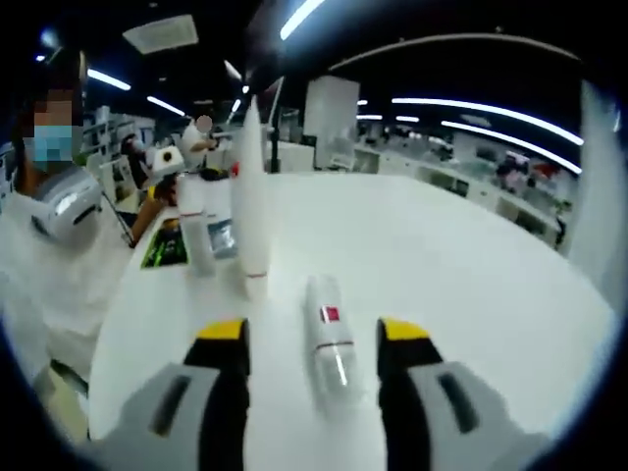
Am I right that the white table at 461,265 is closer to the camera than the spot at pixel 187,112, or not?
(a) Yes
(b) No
(a) Yes
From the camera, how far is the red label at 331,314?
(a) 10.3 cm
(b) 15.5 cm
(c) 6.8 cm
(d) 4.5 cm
(b) 15.5 cm
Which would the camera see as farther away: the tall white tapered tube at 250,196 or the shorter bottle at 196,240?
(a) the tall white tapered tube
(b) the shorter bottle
(b) the shorter bottle
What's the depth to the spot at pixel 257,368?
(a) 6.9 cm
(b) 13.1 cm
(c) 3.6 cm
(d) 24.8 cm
(b) 13.1 cm
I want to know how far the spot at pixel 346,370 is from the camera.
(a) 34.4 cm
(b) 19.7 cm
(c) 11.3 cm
(c) 11.3 cm
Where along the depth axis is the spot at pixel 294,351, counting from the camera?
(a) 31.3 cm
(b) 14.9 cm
(b) 14.9 cm
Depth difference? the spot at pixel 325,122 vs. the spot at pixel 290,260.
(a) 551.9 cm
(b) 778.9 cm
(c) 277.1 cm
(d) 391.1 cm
(d) 391.1 cm
